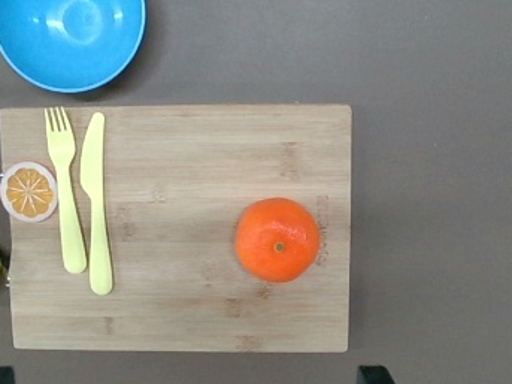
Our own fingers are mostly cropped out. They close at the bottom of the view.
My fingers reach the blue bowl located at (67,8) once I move 13.3 centimeters left, 16.8 centimeters up and 37.7 centimeters forward.
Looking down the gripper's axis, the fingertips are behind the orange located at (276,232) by 32.4 centimeters.
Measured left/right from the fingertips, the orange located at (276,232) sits 5.4 centimeters right.
